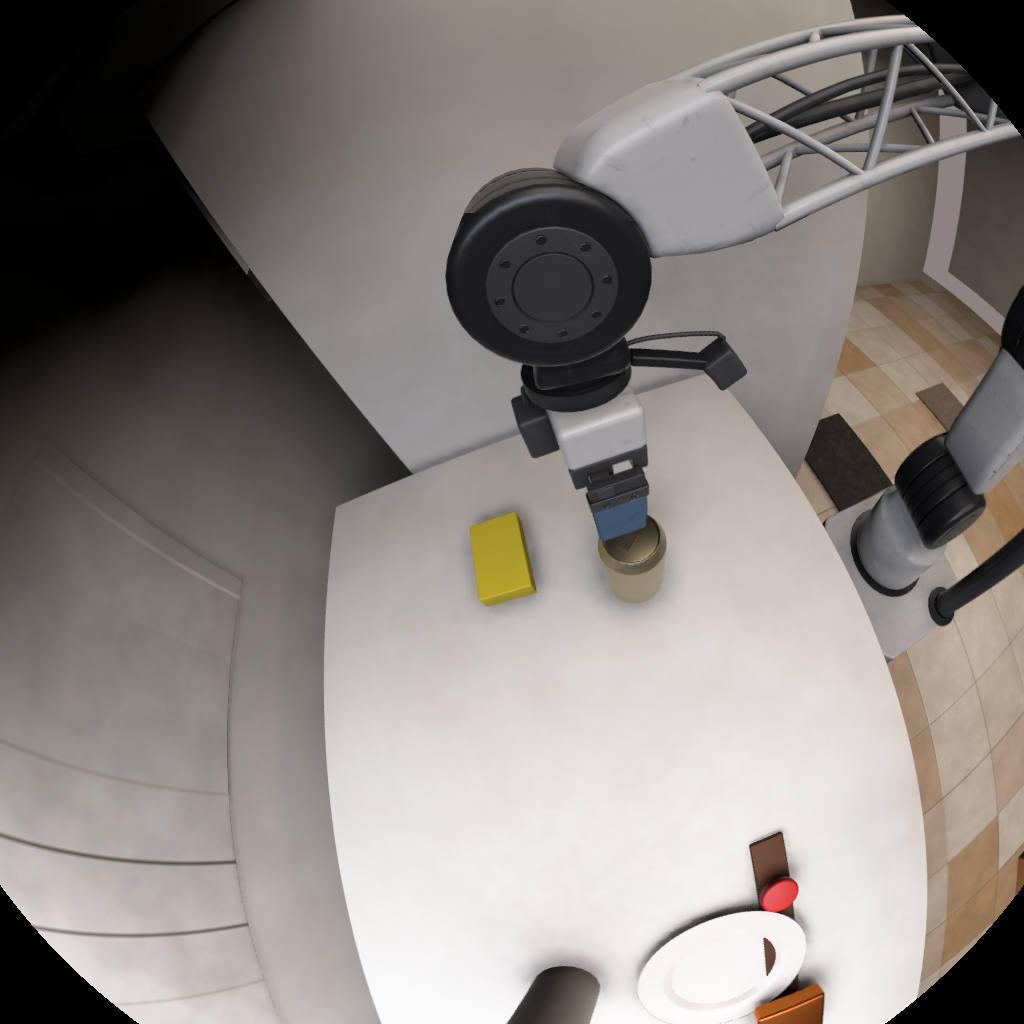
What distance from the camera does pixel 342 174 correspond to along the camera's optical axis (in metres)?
0.345

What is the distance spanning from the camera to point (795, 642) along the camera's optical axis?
0.381m

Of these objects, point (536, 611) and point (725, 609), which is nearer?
point (725, 609)

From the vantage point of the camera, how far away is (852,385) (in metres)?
1.485

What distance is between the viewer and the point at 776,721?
0.341 m

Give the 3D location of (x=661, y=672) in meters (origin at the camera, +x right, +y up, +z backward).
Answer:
(0.190, -0.204, -0.430)

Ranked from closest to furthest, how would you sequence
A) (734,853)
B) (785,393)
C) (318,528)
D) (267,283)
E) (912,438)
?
(734,853), (267,283), (785,393), (318,528), (912,438)

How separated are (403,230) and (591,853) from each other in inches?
34.57

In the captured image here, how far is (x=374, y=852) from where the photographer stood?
0.387 m

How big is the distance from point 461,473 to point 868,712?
2.558 feet

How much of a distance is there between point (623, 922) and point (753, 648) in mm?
399

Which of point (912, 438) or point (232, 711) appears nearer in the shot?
point (232, 711)

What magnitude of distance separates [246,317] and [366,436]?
785mm

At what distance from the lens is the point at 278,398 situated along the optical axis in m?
1.066

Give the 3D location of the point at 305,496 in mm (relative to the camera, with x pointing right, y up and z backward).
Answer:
(-659, 49, -1097)

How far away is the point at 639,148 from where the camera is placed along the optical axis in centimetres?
8.9

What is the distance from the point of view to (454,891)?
33.3 centimetres

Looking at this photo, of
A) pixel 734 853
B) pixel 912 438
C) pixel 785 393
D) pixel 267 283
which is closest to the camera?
pixel 734 853

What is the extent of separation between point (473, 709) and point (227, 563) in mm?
678

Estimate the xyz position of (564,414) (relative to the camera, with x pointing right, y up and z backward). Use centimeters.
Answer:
(3.1, 5.7, -21.6)

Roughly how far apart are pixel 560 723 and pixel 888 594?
723mm

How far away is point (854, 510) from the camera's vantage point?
24.22 inches

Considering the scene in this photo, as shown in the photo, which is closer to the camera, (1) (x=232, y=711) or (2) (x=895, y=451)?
(1) (x=232, y=711)
